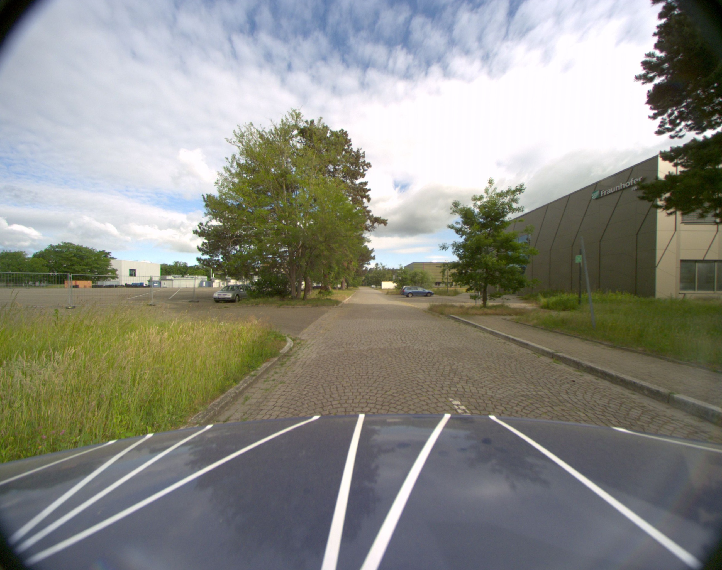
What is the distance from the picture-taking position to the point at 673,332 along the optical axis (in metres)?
6.53

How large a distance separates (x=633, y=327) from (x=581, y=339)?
199 centimetres

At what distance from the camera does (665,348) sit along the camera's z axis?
5181mm

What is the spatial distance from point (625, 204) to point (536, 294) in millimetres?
9083

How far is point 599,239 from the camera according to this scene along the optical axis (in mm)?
20755

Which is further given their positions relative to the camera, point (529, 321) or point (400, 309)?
point (400, 309)

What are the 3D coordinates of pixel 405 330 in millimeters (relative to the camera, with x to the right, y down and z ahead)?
(1590, 1563, 9265)

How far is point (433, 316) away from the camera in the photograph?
1378 cm

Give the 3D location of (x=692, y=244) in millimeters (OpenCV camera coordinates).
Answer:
(21725, -2878, 16707)

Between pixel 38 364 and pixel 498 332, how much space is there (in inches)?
416

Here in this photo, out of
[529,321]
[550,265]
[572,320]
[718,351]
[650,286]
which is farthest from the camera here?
[550,265]

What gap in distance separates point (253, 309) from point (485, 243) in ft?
48.5

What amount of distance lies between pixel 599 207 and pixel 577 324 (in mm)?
19752

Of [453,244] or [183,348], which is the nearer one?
[183,348]

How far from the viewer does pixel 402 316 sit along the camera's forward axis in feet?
44.5

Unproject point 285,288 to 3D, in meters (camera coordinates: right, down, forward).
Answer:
(-6.35, 0.08, 20.89)

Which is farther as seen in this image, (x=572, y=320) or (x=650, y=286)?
(x=650, y=286)

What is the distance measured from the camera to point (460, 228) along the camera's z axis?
16.0 metres

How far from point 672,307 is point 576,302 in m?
3.81

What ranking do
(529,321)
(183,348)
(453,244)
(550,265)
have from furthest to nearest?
(550,265) → (453,244) → (529,321) → (183,348)

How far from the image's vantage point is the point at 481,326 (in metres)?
10.0

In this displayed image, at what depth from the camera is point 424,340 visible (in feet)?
24.9

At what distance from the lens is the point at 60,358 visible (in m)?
3.35
